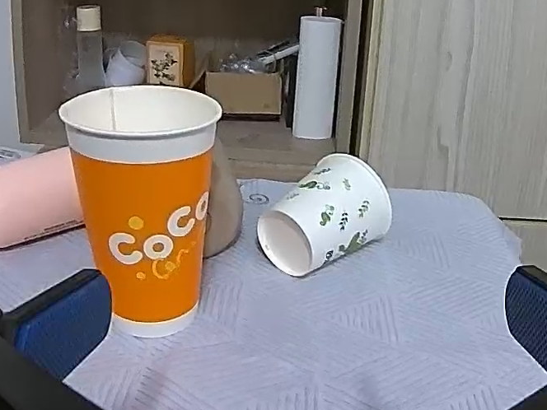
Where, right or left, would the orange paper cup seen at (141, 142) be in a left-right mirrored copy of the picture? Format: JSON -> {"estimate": "right"}
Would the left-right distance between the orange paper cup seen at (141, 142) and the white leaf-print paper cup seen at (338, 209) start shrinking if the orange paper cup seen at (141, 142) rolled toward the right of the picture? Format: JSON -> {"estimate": "yes"}
